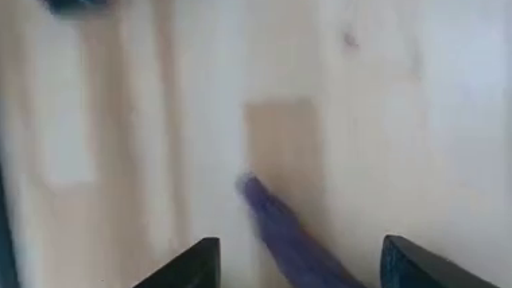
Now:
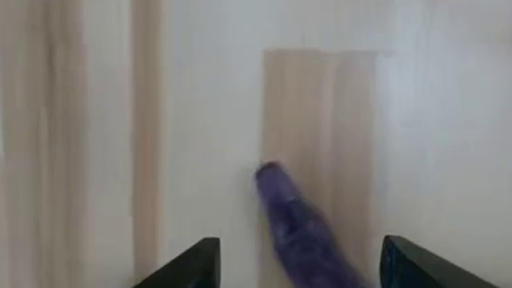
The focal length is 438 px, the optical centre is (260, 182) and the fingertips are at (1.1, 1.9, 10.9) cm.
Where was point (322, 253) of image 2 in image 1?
[294, 236]
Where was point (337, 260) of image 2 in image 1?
[306, 240]
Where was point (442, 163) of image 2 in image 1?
[372, 167]
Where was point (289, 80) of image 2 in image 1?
[259, 121]
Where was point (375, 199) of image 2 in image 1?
[327, 196]
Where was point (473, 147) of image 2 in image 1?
[392, 154]
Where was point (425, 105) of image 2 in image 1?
[354, 128]
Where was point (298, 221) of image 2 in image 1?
[274, 215]
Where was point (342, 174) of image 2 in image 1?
[302, 180]
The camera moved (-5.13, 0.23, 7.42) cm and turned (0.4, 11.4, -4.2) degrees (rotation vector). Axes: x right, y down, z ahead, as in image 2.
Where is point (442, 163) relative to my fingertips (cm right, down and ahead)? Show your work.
In image 1: (372, 167)
Lens distortion: small
With the camera's turn undone = (372, 167) rotated by (-0.4, -11.4, 4.2) degrees = (283, 175)
Parallax in x = 283 - 442 = -159 px
Pixels from centre = 283 - 260 = 23 px
Depth = (focal length · move right - pixels from centre · move ahead) / parallax = (438 · (-5.13) - 23 · 7.42) / (-159) = (-2246.94 - 170.66) / (-159) = -2417.6 / (-159) = 15.2 cm
Right of the camera = (x - centre x) · depth / focal length = (442 - 260) · 15.2 / 438 = 6.3 cm
Down from the camera = (y - centre y) · depth / focal length = (163 - 182) · 15.2 / 438 = -0.7 cm
From the fingertips = (right, down, depth) - fingertips = (6.3, -0.7, 15.2) - (1.1, 1.9, 10.9) = (5.2, -2.6, 4.3) cm
Between the fingers? no
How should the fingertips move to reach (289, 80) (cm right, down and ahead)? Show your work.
In image 1: (259, 121)
Lens distortion: small
With the camera's turn undone = (259, 121) rotated by (-0.4, -11.4, 4.2) degrees = (175, 120)
Parallax in x = 175 - 289 = -114 px
Pixels from centre = 175 - 260 = -85 px
Depth = (focal length · move right - pixels from centre · move ahead) / parallax = (438 · (-5.13) - (-85) · 7.42) / (-114) = (-2246.94 - (-630.7)) / (-114) = -1616.24 / (-114) = 14.2 cm
Right of the camera = (x - centre x) · depth / focal length = (289 - 260) · 14.2 / 438 = 0.9 cm
Down from the camera = (y - centre y) · depth / focal length = (80 - 182) · 14.2 / 438 = -3.3 cm
From the fingertips = (right, down, depth) - fingertips = (0.9, -3.3, 14.2) - (1.1, 1.9, 10.9) = (-0.2, -5.2, 3.3) cm
Between the fingers? no
